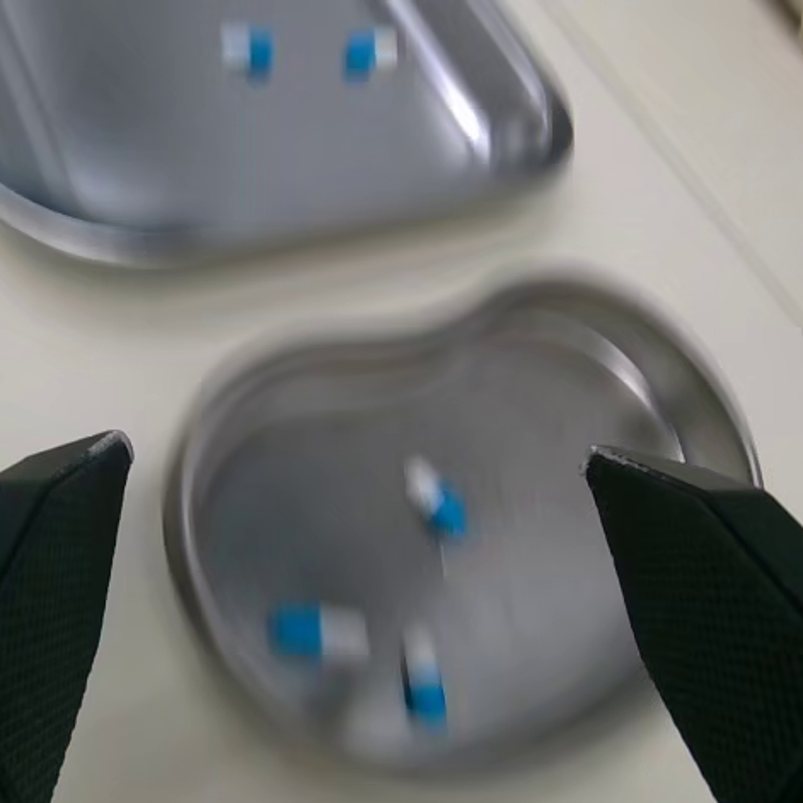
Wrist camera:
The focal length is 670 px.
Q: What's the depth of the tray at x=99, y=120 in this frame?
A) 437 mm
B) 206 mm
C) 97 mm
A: B) 206 mm
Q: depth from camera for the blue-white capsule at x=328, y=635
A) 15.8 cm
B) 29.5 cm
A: A) 15.8 cm
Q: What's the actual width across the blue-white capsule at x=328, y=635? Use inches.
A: 0.5 in
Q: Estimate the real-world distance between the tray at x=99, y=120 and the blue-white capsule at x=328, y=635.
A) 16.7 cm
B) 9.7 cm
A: A) 16.7 cm
